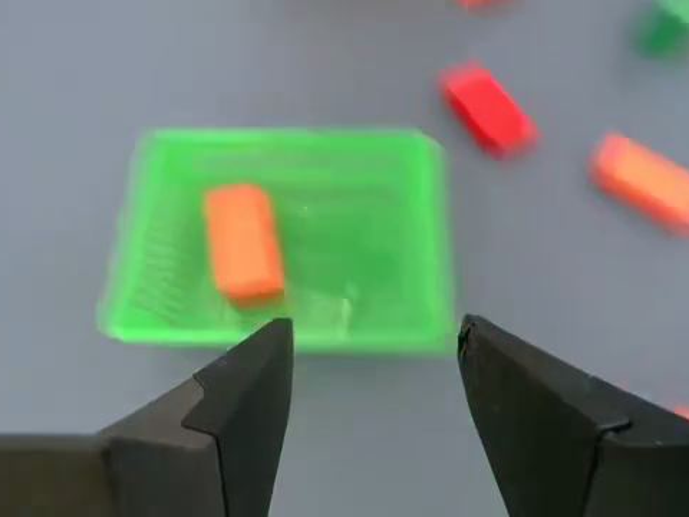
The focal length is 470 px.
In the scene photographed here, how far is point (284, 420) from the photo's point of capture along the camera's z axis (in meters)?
0.095

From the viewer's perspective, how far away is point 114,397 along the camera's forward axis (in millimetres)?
245

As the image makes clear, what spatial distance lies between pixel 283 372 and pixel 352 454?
0.537 ft

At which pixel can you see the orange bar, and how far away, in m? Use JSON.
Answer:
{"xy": [243, 240], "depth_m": 0.244}

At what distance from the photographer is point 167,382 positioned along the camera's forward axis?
24.8 centimetres

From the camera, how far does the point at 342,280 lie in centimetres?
27.0

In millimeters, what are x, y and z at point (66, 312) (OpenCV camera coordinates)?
(-161, 31, 264)

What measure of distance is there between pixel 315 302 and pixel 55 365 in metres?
0.148

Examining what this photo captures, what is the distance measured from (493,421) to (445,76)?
300 mm

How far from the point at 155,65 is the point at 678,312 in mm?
380

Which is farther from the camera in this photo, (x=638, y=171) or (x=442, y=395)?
(x=638, y=171)

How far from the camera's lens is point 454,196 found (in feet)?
0.973

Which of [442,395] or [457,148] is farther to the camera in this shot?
[457,148]

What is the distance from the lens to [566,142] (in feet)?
1.028

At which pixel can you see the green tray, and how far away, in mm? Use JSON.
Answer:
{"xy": [416, 246], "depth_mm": 244}

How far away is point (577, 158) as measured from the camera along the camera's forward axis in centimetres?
30.9

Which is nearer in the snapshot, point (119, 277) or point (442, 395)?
point (119, 277)

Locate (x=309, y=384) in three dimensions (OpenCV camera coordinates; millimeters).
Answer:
(-19, 68, 249)

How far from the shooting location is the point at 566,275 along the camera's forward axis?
27.5 cm
